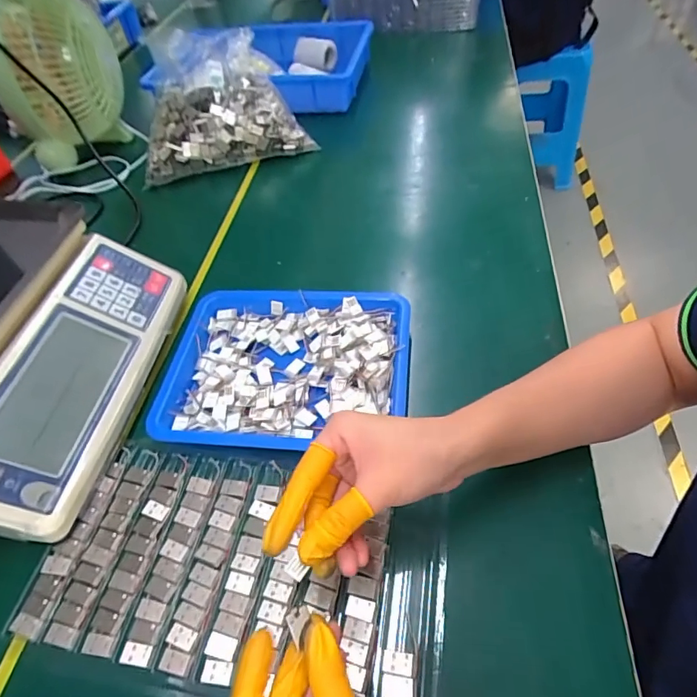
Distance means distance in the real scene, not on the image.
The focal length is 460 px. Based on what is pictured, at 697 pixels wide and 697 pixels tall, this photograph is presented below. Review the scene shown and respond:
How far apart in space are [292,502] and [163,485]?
0.519ft

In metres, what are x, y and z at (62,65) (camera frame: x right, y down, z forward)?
(-0.395, -0.391, 0.632)

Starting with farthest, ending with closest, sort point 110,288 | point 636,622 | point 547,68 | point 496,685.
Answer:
1. point 547,68
2. point 110,288
3. point 496,685
4. point 636,622

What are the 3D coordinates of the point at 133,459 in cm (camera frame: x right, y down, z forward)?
(-18.2, 9.4, 38.6)

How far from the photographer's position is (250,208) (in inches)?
25.27

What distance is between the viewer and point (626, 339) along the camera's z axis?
353 mm

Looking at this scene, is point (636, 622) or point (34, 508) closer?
point (636, 622)

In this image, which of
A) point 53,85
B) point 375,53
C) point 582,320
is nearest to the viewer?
point 53,85

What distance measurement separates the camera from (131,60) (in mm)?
1100

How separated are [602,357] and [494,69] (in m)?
0.919

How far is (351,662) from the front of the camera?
282 millimetres

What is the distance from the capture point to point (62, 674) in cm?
29.7

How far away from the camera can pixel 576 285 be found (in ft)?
5.595

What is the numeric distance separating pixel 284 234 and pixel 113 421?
334 millimetres

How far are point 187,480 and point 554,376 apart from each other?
294 millimetres

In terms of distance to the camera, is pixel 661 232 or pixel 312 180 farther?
pixel 661 232

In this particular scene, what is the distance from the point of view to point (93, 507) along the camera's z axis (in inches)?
14.24

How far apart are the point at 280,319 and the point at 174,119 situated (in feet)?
1.255

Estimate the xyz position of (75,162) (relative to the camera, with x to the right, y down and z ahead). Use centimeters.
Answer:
(-41.9, -28.5, 70.1)

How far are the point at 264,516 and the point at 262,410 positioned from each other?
0.091 metres

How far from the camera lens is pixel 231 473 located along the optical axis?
14.60 inches

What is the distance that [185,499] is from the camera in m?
0.359

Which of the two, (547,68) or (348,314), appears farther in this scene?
(547,68)
